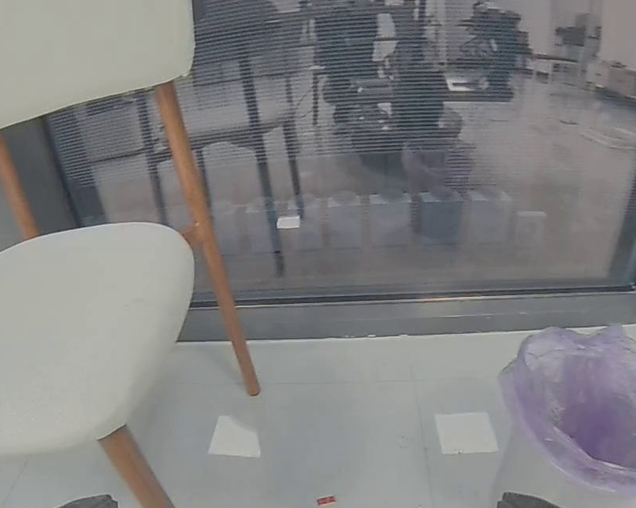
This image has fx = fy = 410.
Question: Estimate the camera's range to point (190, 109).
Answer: ~79.9 centimeters.

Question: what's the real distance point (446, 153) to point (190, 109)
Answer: ~52.9 centimeters.

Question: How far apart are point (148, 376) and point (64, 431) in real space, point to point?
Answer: ~7.9 centimeters.

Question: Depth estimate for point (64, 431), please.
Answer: ~23.5 centimeters.

